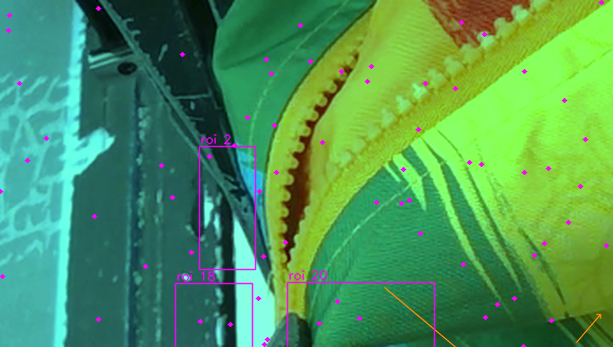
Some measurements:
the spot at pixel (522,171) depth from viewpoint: 11 cm.
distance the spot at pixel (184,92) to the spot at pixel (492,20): 8 cm.
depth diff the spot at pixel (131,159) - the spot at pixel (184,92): 26 cm.
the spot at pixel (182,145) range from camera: 43 cm.
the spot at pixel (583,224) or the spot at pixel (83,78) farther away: The spot at pixel (83,78).
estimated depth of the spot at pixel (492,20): 12 cm.
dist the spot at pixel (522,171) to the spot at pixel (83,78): 43 cm.
